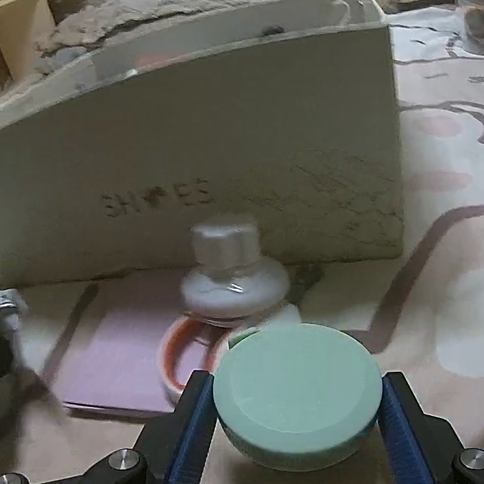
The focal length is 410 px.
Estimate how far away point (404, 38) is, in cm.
55.0
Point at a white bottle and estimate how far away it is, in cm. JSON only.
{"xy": [234, 283], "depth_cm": 17.2}
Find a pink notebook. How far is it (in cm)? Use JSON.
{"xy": [109, 376], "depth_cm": 16.8}
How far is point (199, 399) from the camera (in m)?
0.10
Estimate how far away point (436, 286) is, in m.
0.18
